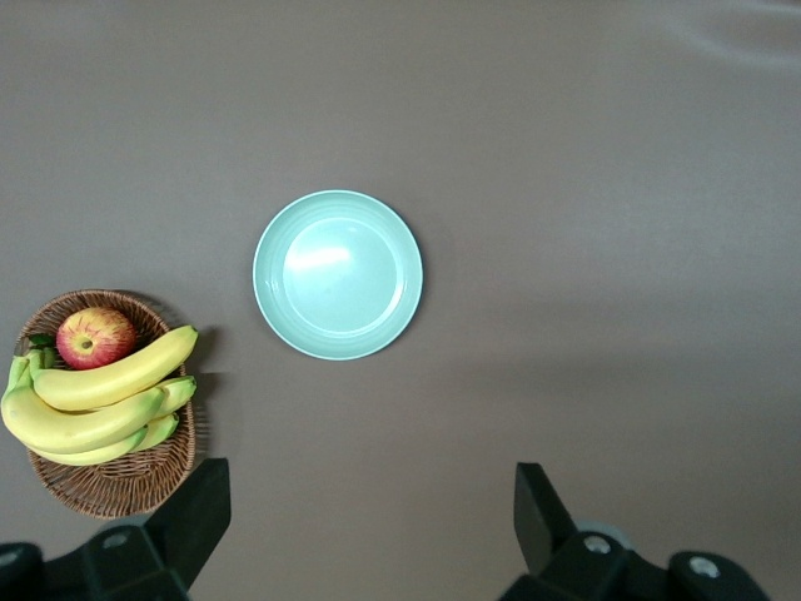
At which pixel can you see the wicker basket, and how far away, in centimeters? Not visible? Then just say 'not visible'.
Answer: (114, 486), 59.7 cm
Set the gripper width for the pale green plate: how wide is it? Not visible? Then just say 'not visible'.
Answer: 20.0 cm.
